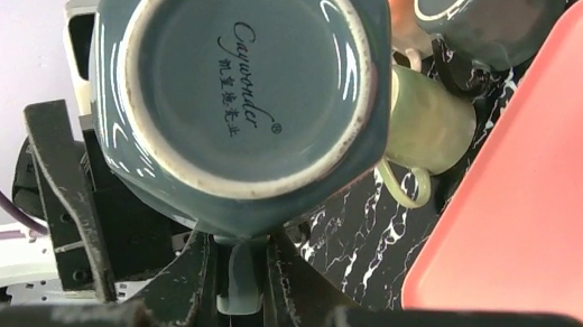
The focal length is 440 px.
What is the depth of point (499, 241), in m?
0.34
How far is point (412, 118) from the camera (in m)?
0.38
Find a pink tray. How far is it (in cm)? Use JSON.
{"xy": [515, 244], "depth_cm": 33.2}
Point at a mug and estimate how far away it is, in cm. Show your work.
Pixel: (432, 123)
Edge pixels: (417, 208), (436, 81)
Size in pixels = sqrt((436 - 417)^2 + (208 - 81)^2) = 128 px
Actual size: about 11.6 cm
Depth = focal length * actual size / size in pixels = 440 * 11.6 / 128 = 39.9 cm
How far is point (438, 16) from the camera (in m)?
0.36
